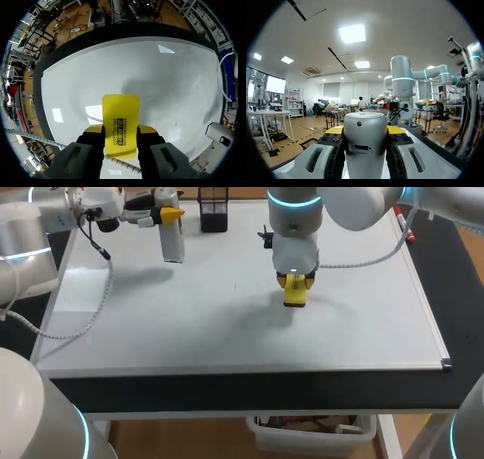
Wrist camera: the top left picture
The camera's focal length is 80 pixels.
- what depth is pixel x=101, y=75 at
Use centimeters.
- 17.3 cm.
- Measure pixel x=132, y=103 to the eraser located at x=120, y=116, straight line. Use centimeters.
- 2.1 cm.
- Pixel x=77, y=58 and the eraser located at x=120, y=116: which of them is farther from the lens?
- Pixel x=77, y=58.
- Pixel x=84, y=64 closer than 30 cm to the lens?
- Yes.
